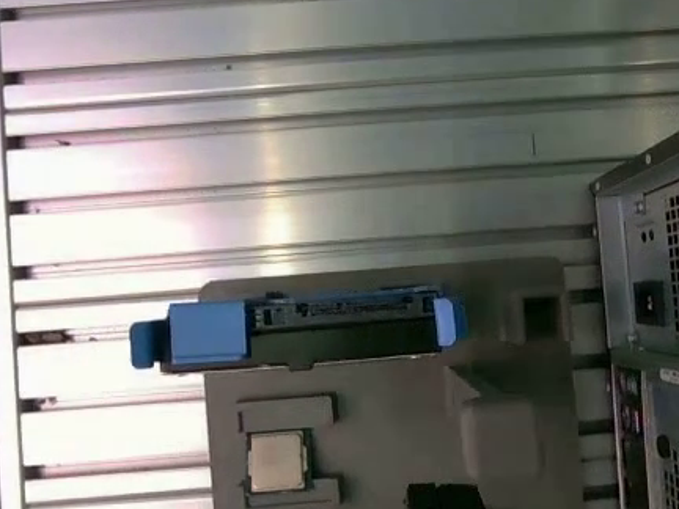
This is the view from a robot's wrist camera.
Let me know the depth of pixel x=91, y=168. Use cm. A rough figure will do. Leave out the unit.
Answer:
40
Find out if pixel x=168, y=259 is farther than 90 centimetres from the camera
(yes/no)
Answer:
No.
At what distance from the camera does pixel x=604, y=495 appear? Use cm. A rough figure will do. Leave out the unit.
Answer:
36
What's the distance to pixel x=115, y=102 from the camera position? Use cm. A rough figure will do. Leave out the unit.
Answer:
40
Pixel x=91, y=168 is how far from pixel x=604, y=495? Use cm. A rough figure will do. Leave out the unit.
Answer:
37
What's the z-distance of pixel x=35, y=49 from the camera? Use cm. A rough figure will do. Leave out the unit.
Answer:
41
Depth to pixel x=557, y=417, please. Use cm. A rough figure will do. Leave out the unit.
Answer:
36
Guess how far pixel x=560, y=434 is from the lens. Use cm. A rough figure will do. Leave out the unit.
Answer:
36
